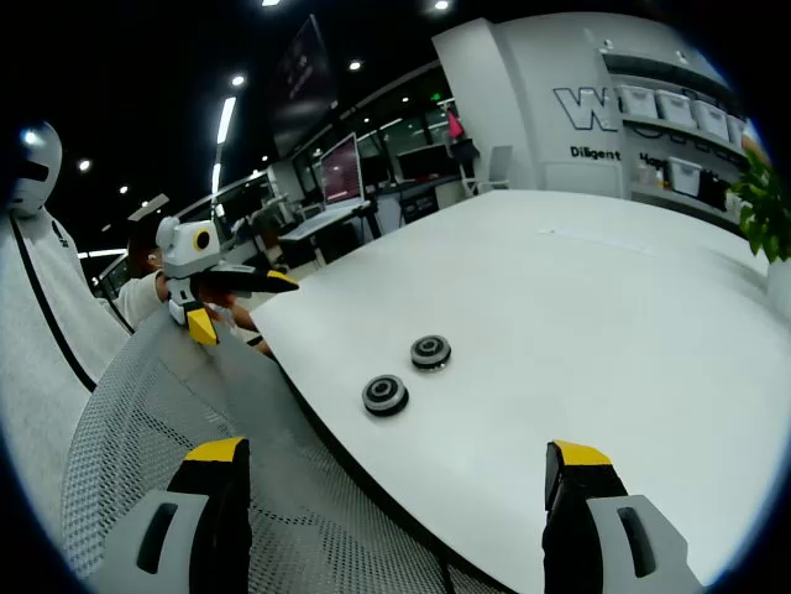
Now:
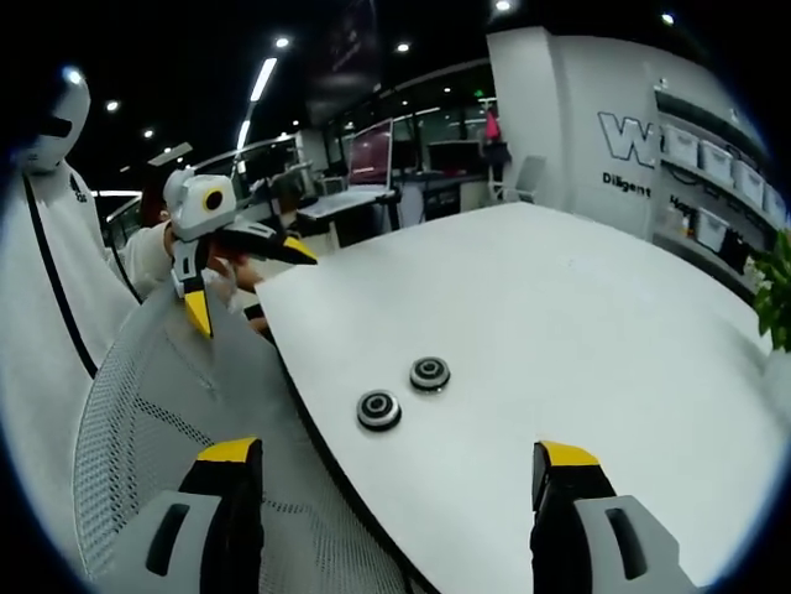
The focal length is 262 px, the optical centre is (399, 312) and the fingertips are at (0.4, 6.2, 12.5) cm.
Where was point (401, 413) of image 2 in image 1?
[407, 394]
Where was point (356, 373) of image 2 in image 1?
[356, 367]
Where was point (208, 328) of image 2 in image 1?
[213, 335]
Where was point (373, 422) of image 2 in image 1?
[380, 406]
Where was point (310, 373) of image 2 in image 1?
[312, 376]
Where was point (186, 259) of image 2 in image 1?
[182, 291]
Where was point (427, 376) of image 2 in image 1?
[427, 354]
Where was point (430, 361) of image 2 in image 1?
[429, 340]
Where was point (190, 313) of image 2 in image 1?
[193, 327]
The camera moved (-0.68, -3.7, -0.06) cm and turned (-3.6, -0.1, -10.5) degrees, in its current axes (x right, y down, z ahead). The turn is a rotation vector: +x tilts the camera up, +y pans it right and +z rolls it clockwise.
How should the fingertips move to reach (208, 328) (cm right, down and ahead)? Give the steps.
Same point in image 1: (213, 335)
Lens distortion: too large to triangulate
Depth by eye ≈ 17.9 cm
Right of the camera ≈ -16.2 cm
Down from the camera ≈ 1.3 cm
Offset = (right, down, depth) - fingertips = (-16.2, 1.3, 17.9) - (0.4, 6.2, 12.5) = (-16.6, -4.9, 5.4) cm
If I closed now, would that point be between the fingertips? no
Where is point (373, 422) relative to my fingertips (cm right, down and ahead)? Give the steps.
Same point in image 1: (380, 406)
Lens distortion: too large to triangulate
Depth by eye ≈ 23.5 cm
Right of the camera ≈ -2.4 cm
Down from the camera ≈ 10.5 cm
Offset = (right, down, depth) - fingertips = (-2.4, 10.5, 23.5) - (0.4, 6.2, 12.5) = (-2.8, 4.3, 11.0) cm
If I closed now, would that point be between the fingertips? no
